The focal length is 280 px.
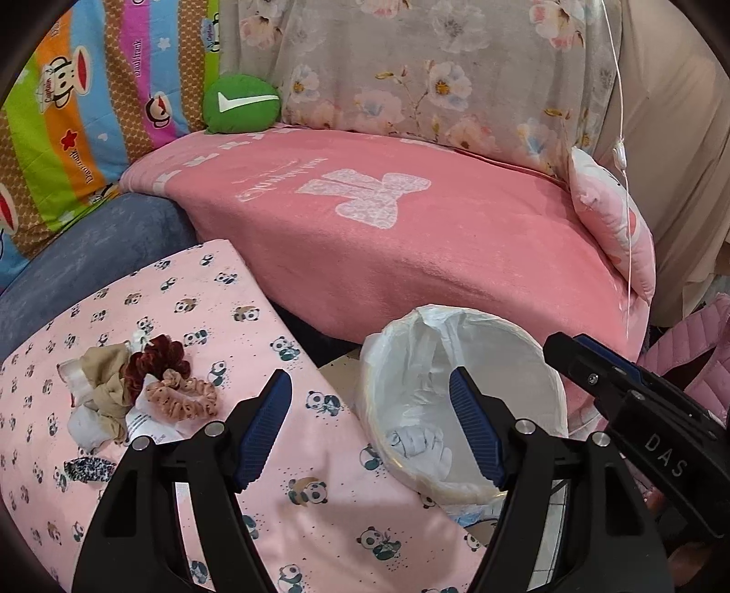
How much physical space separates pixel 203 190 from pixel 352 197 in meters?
0.355

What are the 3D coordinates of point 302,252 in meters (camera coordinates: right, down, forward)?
(-0.119, -0.080, 0.473)

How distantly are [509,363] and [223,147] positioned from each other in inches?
38.43

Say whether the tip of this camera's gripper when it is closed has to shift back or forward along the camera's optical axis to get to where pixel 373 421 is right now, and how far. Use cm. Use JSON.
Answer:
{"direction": "forward", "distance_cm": 10.9}

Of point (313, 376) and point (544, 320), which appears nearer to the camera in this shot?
point (313, 376)

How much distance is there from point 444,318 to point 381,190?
0.317 m

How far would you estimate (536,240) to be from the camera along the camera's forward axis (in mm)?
468

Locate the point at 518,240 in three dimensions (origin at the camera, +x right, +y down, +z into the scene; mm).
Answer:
(270, -109, 459)

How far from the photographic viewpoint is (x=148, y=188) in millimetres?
596

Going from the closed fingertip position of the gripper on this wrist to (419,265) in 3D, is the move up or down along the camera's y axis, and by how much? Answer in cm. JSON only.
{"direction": "up", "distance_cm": 8.4}

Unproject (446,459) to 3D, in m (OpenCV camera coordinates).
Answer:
(0.115, 0.246, 0.371)

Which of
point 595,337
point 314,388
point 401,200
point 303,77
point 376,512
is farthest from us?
point 303,77

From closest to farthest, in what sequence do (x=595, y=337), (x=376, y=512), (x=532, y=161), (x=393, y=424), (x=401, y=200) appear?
(x=376, y=512)
(x=595, y=337)
(x=393, y=424)
(x=401, y=200)
(x=532, y=161)

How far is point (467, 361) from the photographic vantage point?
1.309ft

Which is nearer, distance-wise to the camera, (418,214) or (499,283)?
(499,283)

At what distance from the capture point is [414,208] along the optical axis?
1.625 ft

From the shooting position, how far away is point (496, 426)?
0.077 meters

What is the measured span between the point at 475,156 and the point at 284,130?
2.505ft

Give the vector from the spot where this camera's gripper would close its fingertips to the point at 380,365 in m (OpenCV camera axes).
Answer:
(0.009, 0.035, 0.161)

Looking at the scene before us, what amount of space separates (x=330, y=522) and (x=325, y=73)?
121.4 cm

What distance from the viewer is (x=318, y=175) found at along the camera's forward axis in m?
0.573

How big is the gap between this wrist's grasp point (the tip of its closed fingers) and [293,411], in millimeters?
162

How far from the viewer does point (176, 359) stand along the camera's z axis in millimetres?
238

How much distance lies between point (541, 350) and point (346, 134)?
919mm

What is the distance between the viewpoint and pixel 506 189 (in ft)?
2.081

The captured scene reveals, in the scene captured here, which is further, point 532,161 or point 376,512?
point 532,161

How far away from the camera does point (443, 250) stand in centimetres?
40.7
